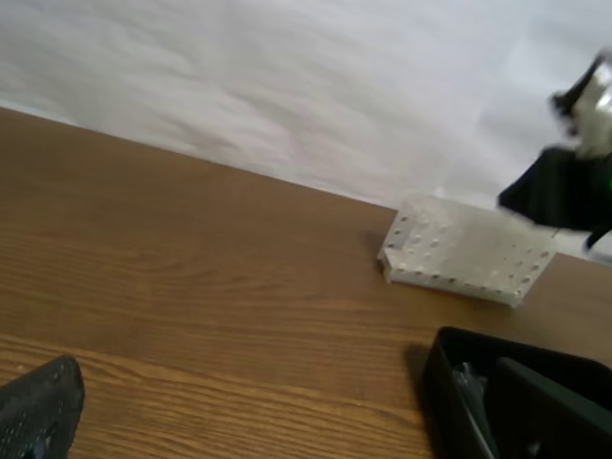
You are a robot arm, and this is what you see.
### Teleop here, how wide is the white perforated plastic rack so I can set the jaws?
roughly 0.105 metres

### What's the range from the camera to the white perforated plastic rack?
roughly 0.470 metres

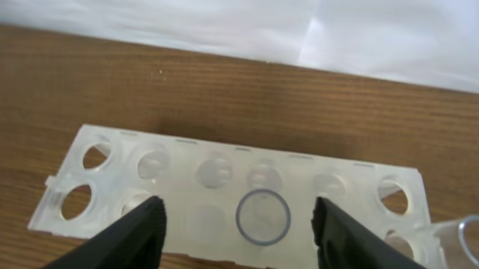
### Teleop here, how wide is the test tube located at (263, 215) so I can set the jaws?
roughly 0.026 metres

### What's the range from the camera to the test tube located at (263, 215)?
roughly 0.116 metres

